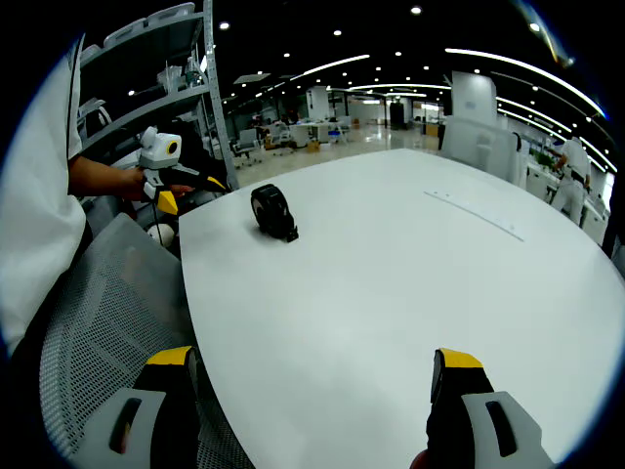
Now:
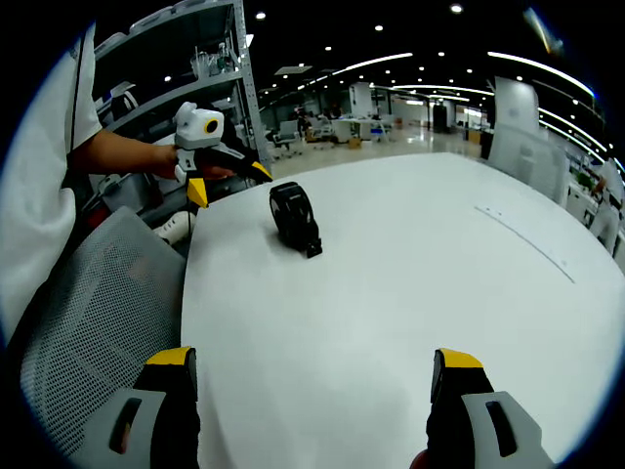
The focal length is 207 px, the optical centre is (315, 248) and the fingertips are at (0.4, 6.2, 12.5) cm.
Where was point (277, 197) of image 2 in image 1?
[259, 197]
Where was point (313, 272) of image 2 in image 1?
[294, 259]
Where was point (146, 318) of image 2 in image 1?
[153, 311]
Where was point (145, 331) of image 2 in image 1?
[156, 321]
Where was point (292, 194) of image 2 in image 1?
[271, 193]
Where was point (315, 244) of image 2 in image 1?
[293, 230]
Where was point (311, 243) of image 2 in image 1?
[289, 231]
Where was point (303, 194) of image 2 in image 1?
[279, 193]
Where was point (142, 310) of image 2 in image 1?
[148, 304]
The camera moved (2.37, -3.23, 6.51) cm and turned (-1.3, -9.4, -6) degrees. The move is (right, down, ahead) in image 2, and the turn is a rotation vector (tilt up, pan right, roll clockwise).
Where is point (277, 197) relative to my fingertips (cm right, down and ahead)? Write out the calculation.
In image 1: (259, 197)
Lens distortion: too large to triangulate
Depth ≈ 28.8 cm
Right of the camera ≈ -5.4 cm
Down from the camera ≈ -7.3 cm
From the fingertips = (right, down, depth) - fingertips = (-5.4, -7.3, 28.8) - (0.4, 6.2, 12.5) = (-5.8, -13.5, 16.3) cm
Is that point where the fingertips would close? no
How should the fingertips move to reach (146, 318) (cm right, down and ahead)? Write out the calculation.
In image 1: (153, 311)
Lens distortion: too large to triangulate
Depth ≈ 18.6 cm
Right of the camera ≈ -21.2 cm
Down from the camera ≈ 8.8 cm
From the fingertips = (right, down, depth) - fingertips = (-21.2, 8.8, 18.6) - (0.4, 6.2, 12.5) = (-21.6, 2.6, 6.1) cm
Is that point where the fingertips would close? no
